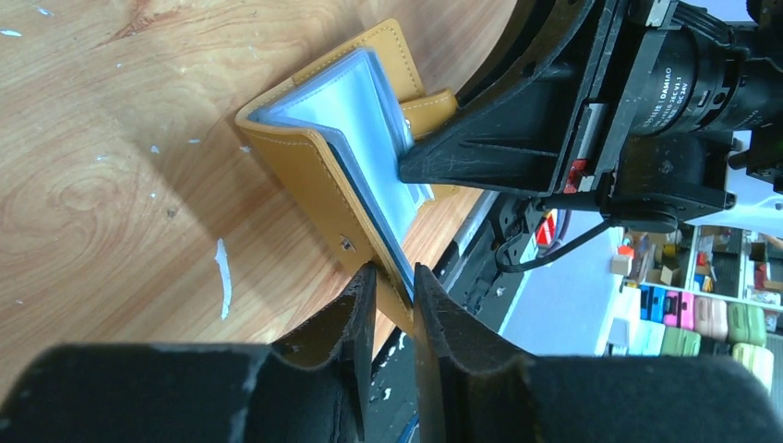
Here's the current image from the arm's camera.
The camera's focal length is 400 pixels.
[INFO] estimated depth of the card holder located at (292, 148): 14 centimetres
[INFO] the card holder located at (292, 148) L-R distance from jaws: Left: 4 centimetres
